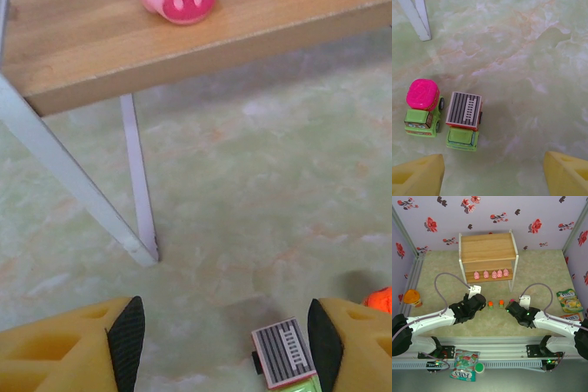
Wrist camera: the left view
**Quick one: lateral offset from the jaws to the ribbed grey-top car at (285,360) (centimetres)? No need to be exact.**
Estimate: 3 cm right.

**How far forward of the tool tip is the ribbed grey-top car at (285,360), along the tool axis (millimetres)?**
Roughly 41 mm ahead of the tips.

